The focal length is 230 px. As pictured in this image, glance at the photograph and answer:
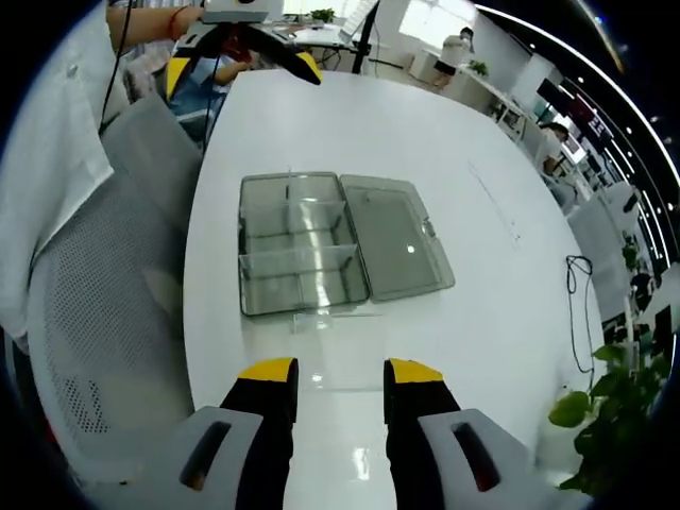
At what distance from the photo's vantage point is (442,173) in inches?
15.57

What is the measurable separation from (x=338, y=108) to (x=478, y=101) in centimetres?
392.4

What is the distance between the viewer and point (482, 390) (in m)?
0.220

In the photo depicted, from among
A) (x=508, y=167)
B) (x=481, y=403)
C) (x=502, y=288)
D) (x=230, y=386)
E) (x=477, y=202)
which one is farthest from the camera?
(x=508, y=167)

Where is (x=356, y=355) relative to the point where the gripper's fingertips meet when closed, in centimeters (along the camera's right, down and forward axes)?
(1.3, 3.7, 9.3)

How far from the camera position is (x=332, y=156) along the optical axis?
13.58 inches

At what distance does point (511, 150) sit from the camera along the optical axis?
25.79 inches

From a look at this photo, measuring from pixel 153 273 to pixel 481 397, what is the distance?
443mm

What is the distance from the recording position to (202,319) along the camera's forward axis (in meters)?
0.199

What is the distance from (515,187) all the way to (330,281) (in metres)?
0.622

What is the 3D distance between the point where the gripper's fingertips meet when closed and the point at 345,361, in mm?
98

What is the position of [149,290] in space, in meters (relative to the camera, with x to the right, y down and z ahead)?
(-0.214, 0.034, 0.183)

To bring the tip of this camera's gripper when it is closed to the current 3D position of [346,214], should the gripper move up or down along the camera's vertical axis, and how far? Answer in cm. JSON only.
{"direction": "up", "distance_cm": 11.3}

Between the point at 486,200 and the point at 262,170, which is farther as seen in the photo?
the point at 486,200

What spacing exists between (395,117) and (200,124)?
30.65 inches

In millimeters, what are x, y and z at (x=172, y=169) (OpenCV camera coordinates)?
(-243, -131, 239)

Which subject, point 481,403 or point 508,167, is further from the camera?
point 508,167

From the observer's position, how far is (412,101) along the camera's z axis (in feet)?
1.876

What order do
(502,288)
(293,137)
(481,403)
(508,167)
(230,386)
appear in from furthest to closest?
(508,167) > (293,137) > (502,288) > (481,403) > (230,386)

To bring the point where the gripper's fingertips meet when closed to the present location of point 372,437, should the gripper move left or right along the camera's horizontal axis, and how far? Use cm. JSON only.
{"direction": "right", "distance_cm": 2.9}

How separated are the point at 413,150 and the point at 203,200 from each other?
15.77 inches

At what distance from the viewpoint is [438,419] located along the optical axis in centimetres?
5.3

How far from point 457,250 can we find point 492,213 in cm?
17.5

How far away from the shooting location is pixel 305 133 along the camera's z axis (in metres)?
0.364

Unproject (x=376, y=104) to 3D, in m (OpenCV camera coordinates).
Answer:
(0.096, -0.413, 0.490)

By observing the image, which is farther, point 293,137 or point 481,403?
point 293,137

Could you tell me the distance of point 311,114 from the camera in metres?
0.402
